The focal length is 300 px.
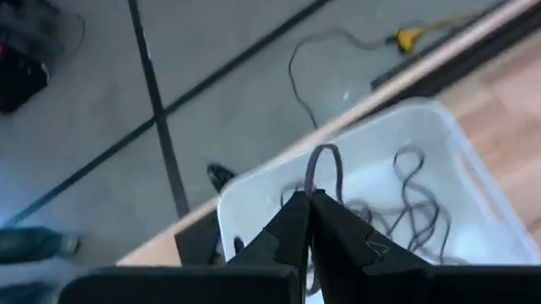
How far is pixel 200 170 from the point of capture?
4.795 ft

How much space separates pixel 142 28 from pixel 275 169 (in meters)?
2.255

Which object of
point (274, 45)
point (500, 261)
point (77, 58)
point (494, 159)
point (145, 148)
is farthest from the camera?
point (77, 58)

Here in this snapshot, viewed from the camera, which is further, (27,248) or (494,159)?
(27,248)

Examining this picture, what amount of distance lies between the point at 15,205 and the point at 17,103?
92.0 cm

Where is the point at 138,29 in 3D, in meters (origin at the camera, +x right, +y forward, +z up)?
(-0.929, 2.137, 0.869)

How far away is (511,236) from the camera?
0.744 feet

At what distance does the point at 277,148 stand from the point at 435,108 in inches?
43.92

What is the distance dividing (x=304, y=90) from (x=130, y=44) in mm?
1438

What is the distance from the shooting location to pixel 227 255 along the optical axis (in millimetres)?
243

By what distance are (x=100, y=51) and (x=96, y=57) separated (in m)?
0.057

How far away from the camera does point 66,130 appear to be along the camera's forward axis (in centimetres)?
210.8

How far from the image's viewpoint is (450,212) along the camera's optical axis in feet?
0.817

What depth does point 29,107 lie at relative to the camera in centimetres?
245.6

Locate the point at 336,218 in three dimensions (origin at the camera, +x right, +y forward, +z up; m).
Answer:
(0.018, 0.080, -0.018)

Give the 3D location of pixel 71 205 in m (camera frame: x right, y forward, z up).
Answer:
(-1.186, 1.816, -0.320)

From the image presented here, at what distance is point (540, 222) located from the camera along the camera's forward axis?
0.728ft

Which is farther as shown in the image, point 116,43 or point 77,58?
point 77,58

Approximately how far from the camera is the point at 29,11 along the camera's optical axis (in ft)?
8.526

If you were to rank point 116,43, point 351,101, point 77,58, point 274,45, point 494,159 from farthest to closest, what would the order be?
point 77,58 > point 116,43 > point 274,45 > point 351,101 > point 494,159

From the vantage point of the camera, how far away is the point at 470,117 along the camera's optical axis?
0.268 m

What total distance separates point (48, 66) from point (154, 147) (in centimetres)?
166.2

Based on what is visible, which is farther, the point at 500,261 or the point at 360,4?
the point at 360,4
